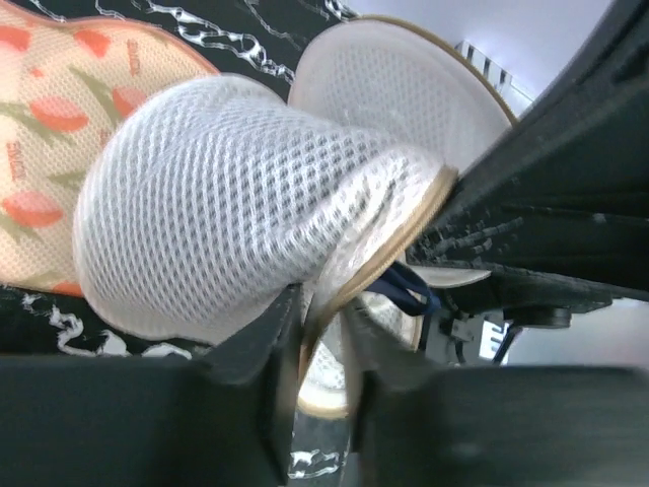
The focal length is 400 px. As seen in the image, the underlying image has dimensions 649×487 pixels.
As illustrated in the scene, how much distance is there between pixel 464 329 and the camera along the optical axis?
0.399 meters

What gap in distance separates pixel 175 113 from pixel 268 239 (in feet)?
0.231

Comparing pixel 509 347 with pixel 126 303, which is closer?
pixel 126 303

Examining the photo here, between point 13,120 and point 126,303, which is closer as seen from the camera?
point 126,303

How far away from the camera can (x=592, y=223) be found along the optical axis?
112 millimetres

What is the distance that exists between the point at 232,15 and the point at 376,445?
0.399m

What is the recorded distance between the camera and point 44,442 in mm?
30

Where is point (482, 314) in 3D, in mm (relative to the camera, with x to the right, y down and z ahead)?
(151, 65, 381)

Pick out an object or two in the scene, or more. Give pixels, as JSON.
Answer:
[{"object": "navy strap", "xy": [408, 290]}, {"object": "bulging mesh", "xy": [224, 213]}]

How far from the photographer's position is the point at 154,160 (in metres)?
0.154

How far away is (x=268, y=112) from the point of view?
157mm

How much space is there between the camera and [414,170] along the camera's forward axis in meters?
0.126

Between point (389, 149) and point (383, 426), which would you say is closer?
point (383, 426)

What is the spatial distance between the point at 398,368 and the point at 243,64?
351 mm

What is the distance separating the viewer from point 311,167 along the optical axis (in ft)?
0.437

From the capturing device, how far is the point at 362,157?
13.0 cm

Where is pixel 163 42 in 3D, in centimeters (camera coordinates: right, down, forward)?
(-11.6, -14.6, 28.0)

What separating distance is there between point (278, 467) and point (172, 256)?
0.308 ft
